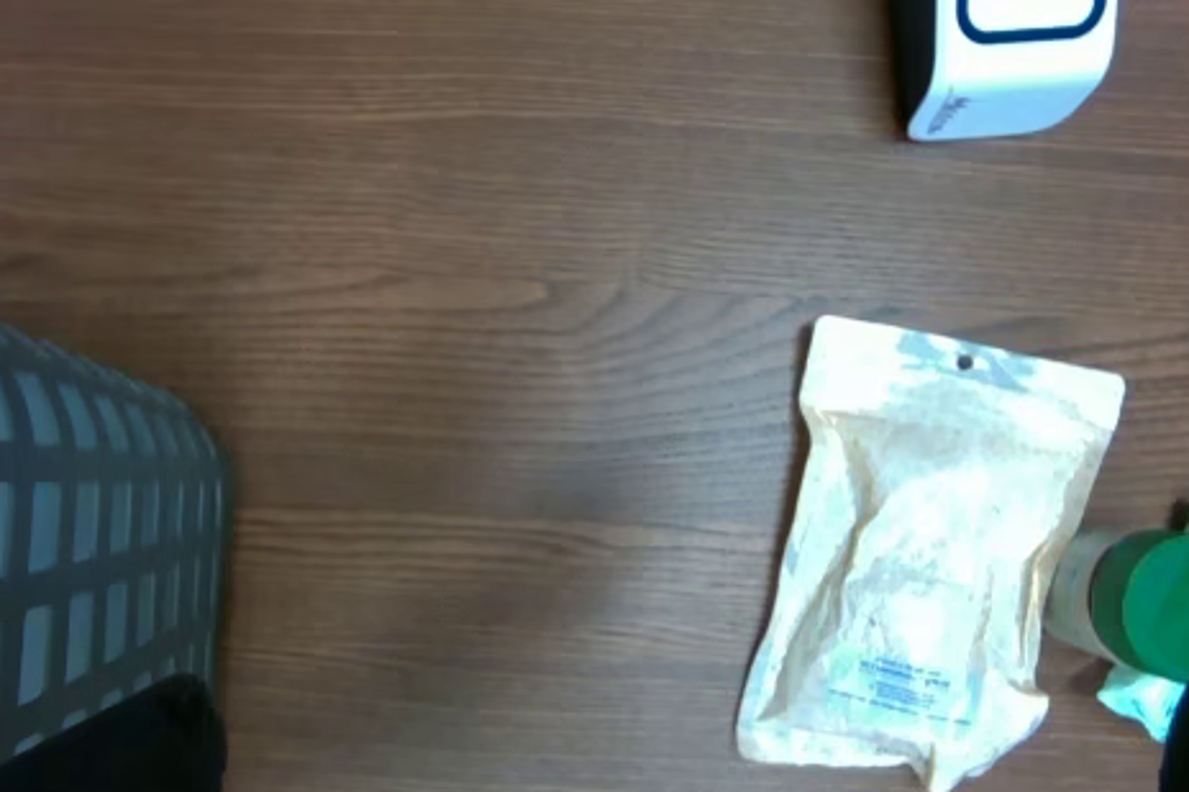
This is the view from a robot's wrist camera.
<question>Starting a slow upward pan at the bottom of the picture, which would a viewer see before the other: the packet at pixel column 959, row 429 or the white barcode scanner?</question>
<answer>the packet</answer>
<question>In a coordinate system for this image where y increases upward, would the white barcode scanner get a lower y value than the packet at pixel column 959, row 429?</question>
<answer>no</answer>
<question>Does the white barcode scanner fall inside the right half of the frame?</question>
<answer>yes</answer>
